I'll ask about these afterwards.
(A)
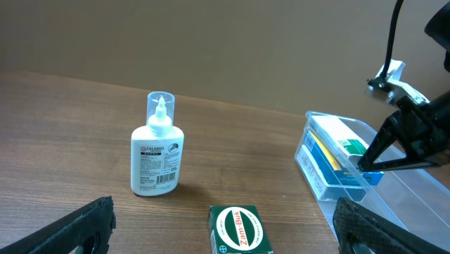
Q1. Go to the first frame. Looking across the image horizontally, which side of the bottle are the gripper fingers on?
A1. Right

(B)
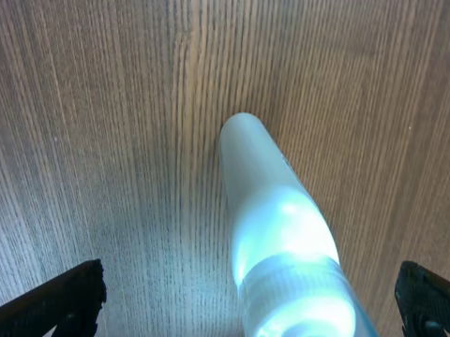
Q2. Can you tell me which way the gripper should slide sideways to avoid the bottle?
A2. Left

